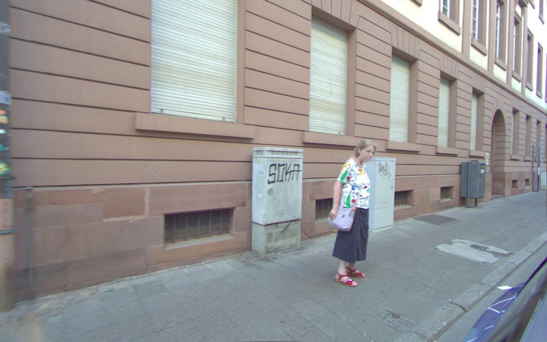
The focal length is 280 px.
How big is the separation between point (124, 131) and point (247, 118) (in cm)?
168

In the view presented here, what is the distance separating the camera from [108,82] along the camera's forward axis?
3141mm

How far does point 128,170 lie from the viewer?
3262mm

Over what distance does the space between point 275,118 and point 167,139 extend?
177 cm

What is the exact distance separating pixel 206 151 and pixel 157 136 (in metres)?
0.66

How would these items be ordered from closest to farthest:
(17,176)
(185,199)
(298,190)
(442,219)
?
(17,176) < (185,199) < (298,190) < (442,219)

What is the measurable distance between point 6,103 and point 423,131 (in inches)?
327

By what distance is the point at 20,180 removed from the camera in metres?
2.69

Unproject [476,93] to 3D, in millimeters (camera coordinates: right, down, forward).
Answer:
(7824, -2683, 10696)

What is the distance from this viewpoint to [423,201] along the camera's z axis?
25.1ft

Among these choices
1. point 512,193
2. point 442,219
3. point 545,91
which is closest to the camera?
point 442,219

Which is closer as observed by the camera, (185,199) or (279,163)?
(185,199)

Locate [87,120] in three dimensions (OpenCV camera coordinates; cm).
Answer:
(-194, -48, 300)

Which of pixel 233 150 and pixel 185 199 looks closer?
pixel 185 199

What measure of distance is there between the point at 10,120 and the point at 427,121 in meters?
8.53

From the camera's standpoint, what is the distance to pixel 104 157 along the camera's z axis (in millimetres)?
3107

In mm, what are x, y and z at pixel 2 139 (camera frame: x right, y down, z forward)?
(-2329, -238, 2461)

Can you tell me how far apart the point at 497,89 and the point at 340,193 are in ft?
39.4

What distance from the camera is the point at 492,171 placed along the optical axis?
11.4m

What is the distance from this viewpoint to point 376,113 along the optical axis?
20.7 ft

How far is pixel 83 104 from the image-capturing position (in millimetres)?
3004

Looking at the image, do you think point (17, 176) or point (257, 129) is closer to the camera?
point (17, 176)

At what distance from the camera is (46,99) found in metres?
2.81
